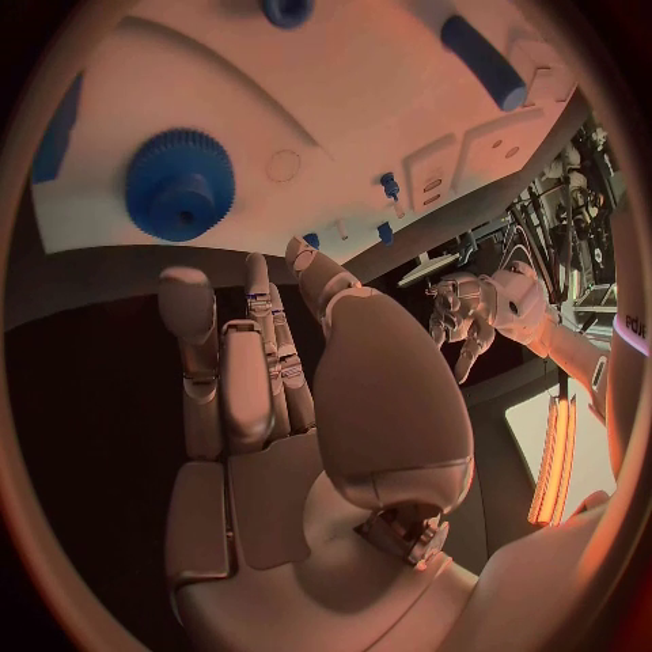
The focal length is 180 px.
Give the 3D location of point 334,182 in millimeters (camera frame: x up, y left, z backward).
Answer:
(92, -11, -130)

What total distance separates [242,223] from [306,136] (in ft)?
0.246

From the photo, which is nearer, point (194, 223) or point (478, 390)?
point (194, 223)

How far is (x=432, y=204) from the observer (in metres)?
0.210

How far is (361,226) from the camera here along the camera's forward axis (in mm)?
225

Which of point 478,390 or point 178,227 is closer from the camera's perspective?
point 178,227

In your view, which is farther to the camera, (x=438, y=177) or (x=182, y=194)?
(x=438, y=177)

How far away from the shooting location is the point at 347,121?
3.04 inches

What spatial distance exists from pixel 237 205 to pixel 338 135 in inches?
3.05

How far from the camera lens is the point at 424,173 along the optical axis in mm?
135

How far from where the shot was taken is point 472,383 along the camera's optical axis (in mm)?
2362

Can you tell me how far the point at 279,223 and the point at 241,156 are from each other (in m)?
0.075

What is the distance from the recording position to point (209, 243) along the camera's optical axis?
0.131m

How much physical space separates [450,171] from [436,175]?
0.021 metres

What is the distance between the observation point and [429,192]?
0.171 m

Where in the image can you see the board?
(368, 95)

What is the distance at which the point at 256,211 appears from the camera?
0.125 meters

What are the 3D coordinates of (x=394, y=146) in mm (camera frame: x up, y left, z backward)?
(109, -56, -106)
